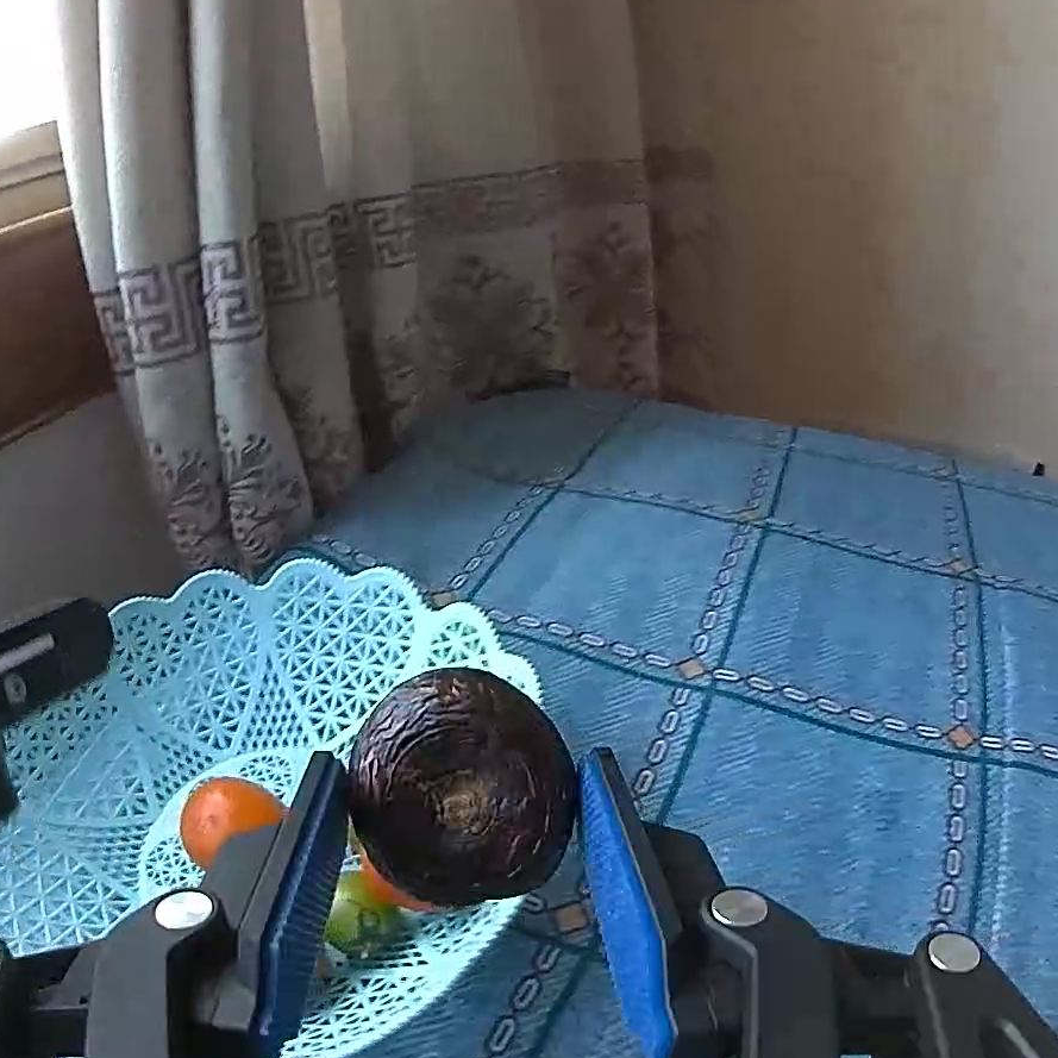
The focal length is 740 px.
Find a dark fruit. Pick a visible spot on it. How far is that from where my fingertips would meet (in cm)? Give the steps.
Where the fingertips would meet: pixel (468, 785), depth ≈ 12.9 cm
Dark fruit: pixel (458, 767), depth ≈ 11.3 cm
Ahead = object depth − fingertip depth = 11.3 − 12.9 = -1.6 cm
Right of the fingertips ≈ -0.2 cm
Down from the fingertips ≈ -0.8 cm
Distance = √(ahead² + right² + down²) = √((-1.6)² + (-0.2)² + (-0.8)²) = 1.8 cm
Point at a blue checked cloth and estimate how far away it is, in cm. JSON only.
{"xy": [928, 692], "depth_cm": 27.6}
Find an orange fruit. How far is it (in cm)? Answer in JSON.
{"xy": [220, 809], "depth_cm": 23.0}
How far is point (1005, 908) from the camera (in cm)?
19.1
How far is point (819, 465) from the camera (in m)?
0.45
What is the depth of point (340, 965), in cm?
21.0
